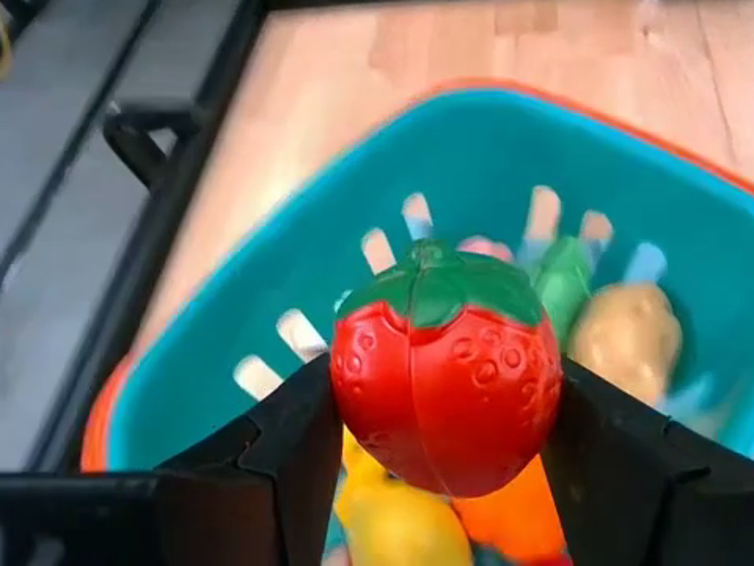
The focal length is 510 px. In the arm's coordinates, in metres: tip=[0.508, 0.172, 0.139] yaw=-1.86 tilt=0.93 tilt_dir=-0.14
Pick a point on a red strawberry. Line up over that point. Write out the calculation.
Red strawberry: pixel (448, 370)
Spot straight below the gripper: (442, 377)
Error right in the picture ≈ 0.003 m
Error up in the picture ≈ -0.012 m
Picture right, in the arm's axes = (cos(yaw), sin(yaw)) = (cos(-1.86), sin(-1.86)) = (-0.285, -0.958)
Picture up, in the arm's axes = (-sin(yaw), cos(yaw)) = (0.958, -0.285)
Move = error right × picture right + error up × picture up = 0.003 × (-0.285, -0.958) + (-0.012) × (0.958, -0.285) = (-0.012, 0.001) m
Goal = tip + move = (0.508, 0.172) + (-0.012, 0.001) = (0.496, 0.173) m
Distance to move = √((-0.012)² + 0.001²) = 0.012 m
Lined up before moving (within 0.02 m)? 0.012 < 0.02, so yes
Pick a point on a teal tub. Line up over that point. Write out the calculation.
Teal tub: pixel (706, 236)
Spot straight below the gripper: (442, 377)
Error right in the picture ≈ 0.094 m
Error up in the picture ≈ 0.075 m
Picture right, in the arm's axes = (cos(yaw), sin(yaw)) = (cos(-1.86), sin(-1.86)) = (-0.285, -0.958)
Picture up, in the arm's axes = (-sin(yaw), cos(yaw)) = (0.958, -0.285)
Move = error right × picture right + error up × picture up = 0.094 × (-0.285, -0.958) + 0.075 × (0.958, -0.285) = (0.045, -0.111) m
Goal = tip + move = (0.508, 0.172) + (0.045, -0.111) = (0.553, 0.061) m
Distance to move = √(0.045² + (-0.111)²) = 0.120 m
Lined up before moving (within 0.02 m)? 0.120 ≥ 0.02, so no
